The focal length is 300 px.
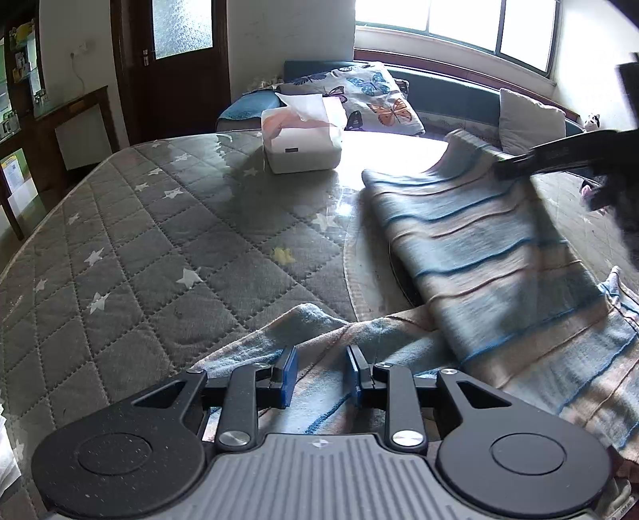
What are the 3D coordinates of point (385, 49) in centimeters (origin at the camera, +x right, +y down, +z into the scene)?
(49.6, -179.4, 175.5)

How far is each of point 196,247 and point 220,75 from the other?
6.104 feet

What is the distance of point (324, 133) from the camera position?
12.44 inches

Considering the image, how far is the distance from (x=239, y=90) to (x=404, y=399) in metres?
1.987

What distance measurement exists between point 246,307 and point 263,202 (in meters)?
0.137

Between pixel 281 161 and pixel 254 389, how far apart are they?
0.296 m

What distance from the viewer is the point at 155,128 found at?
1.769m

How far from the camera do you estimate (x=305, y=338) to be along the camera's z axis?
6.98 inches

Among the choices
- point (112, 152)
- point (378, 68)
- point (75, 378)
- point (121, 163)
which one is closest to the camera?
point (75, 378)

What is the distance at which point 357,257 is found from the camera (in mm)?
238

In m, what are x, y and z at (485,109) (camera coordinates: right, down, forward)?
(1.048, -1.091, 1.452)

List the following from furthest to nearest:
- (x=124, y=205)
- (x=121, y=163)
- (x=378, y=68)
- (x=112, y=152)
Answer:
1. (x=112, y=152)
2. (x=378, y=68)
3. (x=121, y=163)
4. (x=124, y=205)

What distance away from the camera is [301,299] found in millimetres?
206

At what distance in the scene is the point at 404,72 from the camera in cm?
136.2

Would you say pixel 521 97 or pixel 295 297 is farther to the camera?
pixel 521 97

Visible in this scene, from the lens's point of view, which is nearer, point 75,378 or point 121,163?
point 75,378

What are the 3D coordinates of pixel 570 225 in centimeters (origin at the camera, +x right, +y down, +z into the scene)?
(36.2, -8.1, 31.3)

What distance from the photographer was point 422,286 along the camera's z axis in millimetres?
199

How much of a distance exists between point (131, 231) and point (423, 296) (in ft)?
0.926

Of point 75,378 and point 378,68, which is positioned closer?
point 75,378

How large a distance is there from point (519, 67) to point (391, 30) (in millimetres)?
1256

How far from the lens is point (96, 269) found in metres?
0.221

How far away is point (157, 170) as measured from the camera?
361 mm
